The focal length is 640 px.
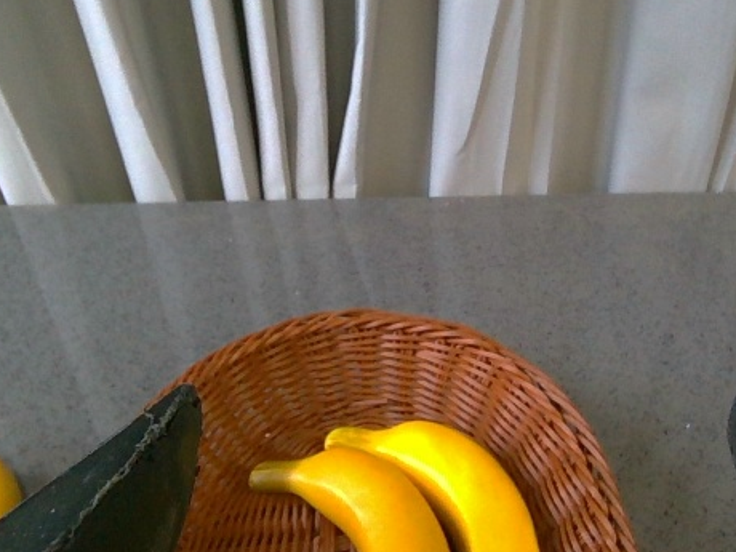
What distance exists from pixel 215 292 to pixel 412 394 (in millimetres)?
224

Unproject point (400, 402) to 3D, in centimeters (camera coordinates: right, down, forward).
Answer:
(2.1, 7.7, 39.3)

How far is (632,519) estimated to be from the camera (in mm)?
339

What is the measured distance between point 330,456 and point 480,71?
14.71 inches

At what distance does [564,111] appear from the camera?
0.604 metres

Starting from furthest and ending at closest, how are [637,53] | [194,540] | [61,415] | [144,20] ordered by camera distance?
[144,20] > [637,53] > [61,415] > [194,540]

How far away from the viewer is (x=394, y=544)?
0.903 ft

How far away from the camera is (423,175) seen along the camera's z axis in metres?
0.666

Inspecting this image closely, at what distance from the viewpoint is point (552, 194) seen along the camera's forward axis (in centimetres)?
64.9

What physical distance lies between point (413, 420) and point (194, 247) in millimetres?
307

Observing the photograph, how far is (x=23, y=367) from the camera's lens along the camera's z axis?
47.7cm

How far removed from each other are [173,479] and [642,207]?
2.007ft

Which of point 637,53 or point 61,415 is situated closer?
point 61,415

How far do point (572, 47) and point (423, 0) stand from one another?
142 millimetres

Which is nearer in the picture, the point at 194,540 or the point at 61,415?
the point at 194,540

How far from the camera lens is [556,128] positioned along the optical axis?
0.610m

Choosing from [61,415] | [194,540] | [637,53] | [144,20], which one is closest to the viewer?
[194,540]

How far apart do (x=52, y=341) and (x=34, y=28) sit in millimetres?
319

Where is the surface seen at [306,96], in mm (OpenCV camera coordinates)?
(-57, -170, 603)

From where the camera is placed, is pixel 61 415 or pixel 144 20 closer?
pixel 61 415

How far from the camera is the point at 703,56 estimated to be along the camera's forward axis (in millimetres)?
540

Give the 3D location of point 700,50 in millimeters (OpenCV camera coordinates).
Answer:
(294, -200, 537)

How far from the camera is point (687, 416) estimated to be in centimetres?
39.5
